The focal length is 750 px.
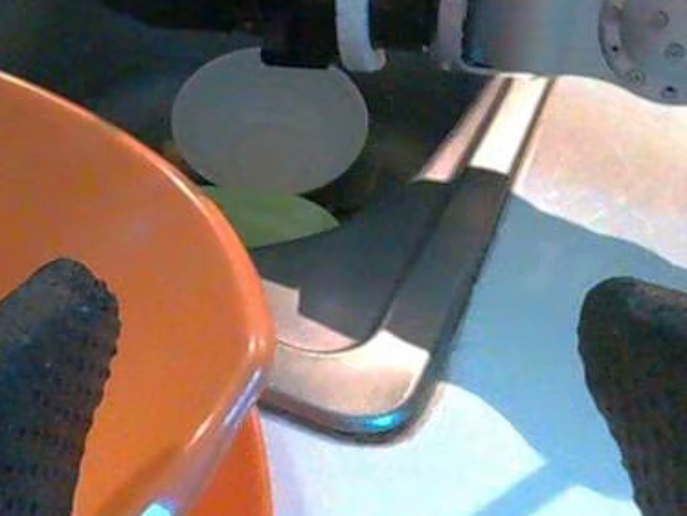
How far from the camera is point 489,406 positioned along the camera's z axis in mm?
209

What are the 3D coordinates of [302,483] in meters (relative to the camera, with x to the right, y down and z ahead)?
(-0.010, 0.055, 0.179)

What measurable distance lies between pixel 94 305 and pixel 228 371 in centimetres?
3.0

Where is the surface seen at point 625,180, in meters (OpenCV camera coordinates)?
(0.116, -0.032, 0.316)

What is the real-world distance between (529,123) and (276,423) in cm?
20.6

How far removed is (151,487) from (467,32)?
8.70 inches

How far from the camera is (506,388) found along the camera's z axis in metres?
0.21

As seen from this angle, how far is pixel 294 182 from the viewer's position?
2.001ft

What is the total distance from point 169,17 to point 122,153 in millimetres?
144

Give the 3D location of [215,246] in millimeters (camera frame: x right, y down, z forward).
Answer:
(-25, -2, 142)

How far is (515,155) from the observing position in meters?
0.32

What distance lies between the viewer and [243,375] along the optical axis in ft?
0.38

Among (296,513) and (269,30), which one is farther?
(269,30)

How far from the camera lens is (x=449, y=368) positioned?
21.8 cm

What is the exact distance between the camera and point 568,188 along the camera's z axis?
0.31 m

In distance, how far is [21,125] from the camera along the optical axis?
0.591ft

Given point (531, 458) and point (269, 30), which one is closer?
point (531, 458)

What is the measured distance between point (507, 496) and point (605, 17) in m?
0.16

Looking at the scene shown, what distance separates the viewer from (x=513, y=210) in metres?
0.29

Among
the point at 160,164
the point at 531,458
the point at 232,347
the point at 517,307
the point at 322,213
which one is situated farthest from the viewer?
the point at 322,213

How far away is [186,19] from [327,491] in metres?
0.20

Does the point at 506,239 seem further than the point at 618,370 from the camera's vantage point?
Yes

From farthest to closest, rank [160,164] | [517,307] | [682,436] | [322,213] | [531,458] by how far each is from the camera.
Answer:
[322,213], [517,307], [531,458], [160,164], [682,436]
